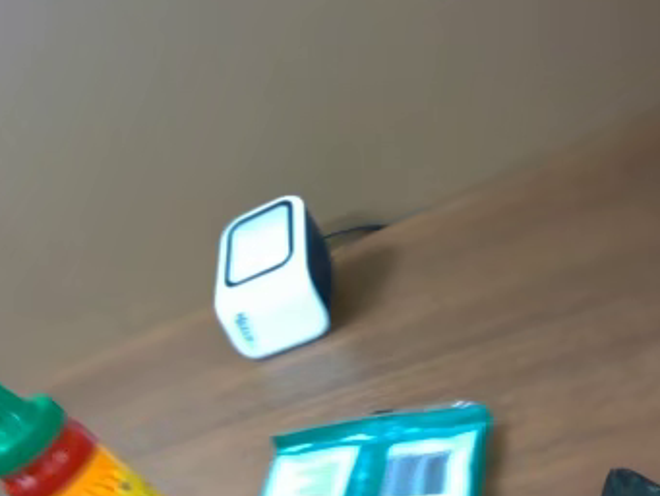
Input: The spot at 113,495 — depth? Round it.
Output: 28cm
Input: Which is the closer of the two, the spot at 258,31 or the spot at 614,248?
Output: The spot at 614,248
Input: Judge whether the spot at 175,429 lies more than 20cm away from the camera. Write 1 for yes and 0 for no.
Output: 1
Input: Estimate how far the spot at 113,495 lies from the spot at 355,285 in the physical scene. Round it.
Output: 32cm
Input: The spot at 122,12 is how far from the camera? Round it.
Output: 56cm
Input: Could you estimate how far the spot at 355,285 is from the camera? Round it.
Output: 57cm
